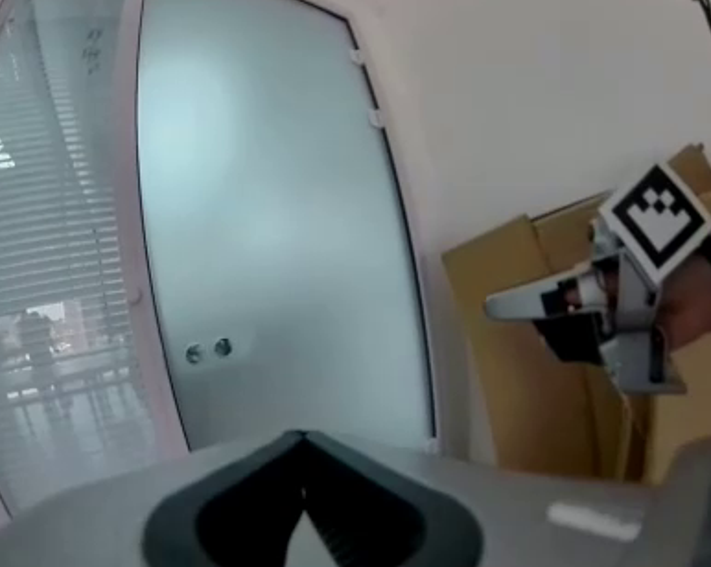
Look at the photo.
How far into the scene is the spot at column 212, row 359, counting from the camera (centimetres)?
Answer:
approx. 51.8cm
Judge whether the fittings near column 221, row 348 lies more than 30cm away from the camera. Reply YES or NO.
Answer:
YES
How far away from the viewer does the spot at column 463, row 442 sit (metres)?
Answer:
approx. 1.136m
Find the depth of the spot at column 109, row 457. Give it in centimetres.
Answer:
approx. 32.9cm
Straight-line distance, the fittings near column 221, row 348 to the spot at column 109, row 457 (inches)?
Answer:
approx. 12.8in
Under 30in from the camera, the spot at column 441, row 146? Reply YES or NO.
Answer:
NO
